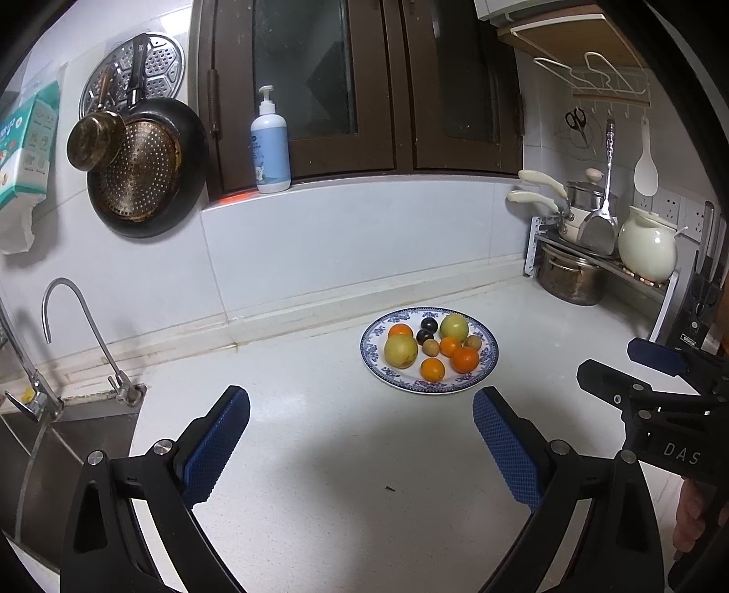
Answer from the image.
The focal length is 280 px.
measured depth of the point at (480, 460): 0.253 m.
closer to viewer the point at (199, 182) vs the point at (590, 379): The point at (590, 379).
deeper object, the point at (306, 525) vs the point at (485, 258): The point at (485, 258).
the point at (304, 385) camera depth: 0.382 m.
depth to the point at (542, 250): 0.571 m.
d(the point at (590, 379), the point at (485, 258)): 0.538 m.
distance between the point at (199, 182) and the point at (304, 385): 0.337 m.
